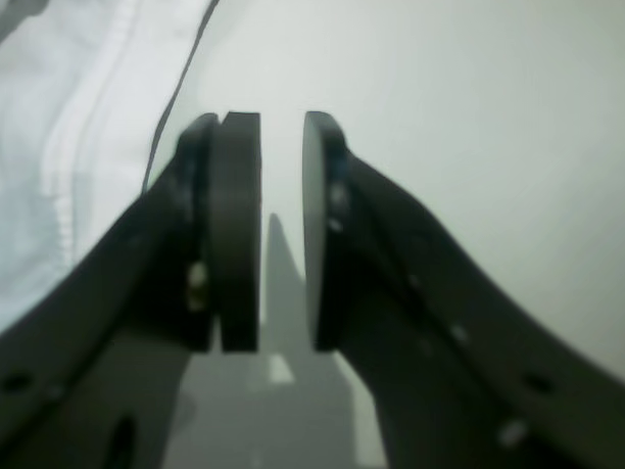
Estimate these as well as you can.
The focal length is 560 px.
Query: Point 404,128: less than 6 inches from camera? (Y/N)
Result: N.
Query: Point 428,272: less than 5 inches from camera? (Y/N)
Result: Y.
Query: Point 187,29: less than 5 inches from camera? (Y/N)
Result: N.
Query: Point 356,93: less than 10 inches from camera? (Y/N)
Result: Y.
Query: Point 21,21: less than 3 inches from camera? (Y/N)
Result: N.
Query: Point 579,286: less than 5 inches from camera? (Y/N)
Result: N.
Query: What is the depth value of point 480,295, in inches?
Result: It's about 2.8 inches away.
